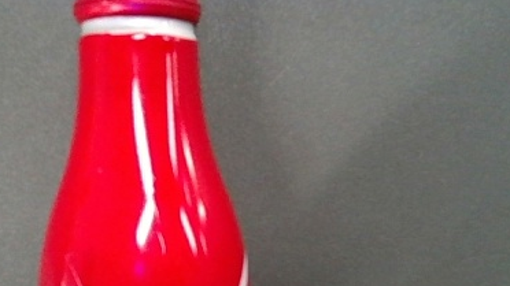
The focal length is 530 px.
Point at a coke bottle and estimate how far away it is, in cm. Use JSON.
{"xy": [143, 283], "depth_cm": 10.8}
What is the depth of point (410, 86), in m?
0.151
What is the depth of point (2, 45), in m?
0.142
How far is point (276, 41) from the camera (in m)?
0.146
